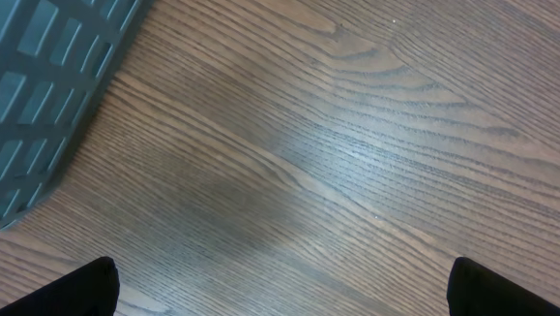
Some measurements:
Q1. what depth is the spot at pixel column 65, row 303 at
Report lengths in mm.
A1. approximately 70 mm

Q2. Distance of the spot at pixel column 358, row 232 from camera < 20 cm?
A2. no

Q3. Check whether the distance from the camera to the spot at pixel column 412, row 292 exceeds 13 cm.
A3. yes

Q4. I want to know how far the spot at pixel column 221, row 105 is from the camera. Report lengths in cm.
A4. approximately 26.8 cm

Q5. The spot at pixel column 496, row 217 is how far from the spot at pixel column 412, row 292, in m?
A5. approximately 0.102 m

